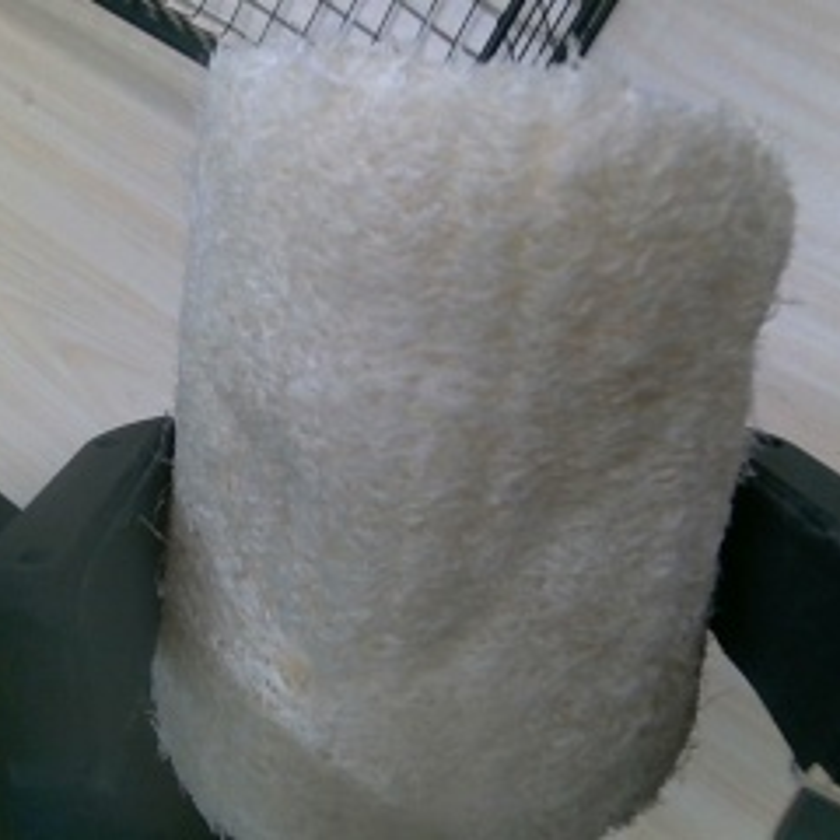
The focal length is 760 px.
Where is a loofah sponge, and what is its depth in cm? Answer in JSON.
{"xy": [491, 246], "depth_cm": 5.7}
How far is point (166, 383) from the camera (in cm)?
28.9
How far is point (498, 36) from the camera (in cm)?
22.8
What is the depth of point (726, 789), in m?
0.233
